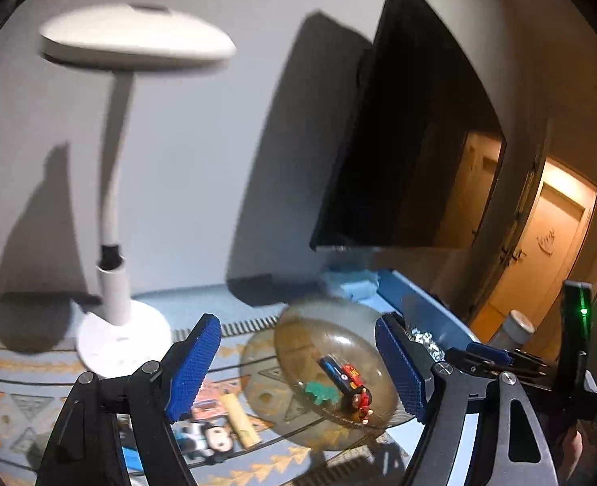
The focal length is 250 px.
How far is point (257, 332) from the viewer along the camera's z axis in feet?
1.32

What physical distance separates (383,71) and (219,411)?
0.52 meters

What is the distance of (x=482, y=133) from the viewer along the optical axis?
55.5 centimetres

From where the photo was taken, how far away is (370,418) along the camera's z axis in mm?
274

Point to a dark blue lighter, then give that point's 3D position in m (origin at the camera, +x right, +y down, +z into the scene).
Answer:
(333, 369), at (0.056, 0.202, 0.355)

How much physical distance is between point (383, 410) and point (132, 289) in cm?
46.4

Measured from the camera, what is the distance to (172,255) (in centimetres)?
37.5

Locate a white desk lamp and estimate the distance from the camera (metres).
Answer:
(124, 345), 0.260 metres

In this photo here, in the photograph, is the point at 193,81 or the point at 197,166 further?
the point at 197,166

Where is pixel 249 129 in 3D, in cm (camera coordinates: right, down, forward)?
(-7.4, -17.3, 34.4)

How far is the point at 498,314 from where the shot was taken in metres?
2.57

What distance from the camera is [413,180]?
0.45 metres

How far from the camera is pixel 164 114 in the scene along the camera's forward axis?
0.27m

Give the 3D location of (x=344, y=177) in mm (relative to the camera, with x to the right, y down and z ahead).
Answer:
(69, -97, 354)

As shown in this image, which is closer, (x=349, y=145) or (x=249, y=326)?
(x=349, y=145)

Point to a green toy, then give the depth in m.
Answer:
(321,391), 0.294 m

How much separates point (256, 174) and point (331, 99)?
0.629 ft

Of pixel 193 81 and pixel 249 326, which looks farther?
pixel 249 326

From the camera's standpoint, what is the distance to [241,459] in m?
0.20

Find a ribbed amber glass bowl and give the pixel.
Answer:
[298, 325]

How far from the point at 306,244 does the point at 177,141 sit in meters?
0.33
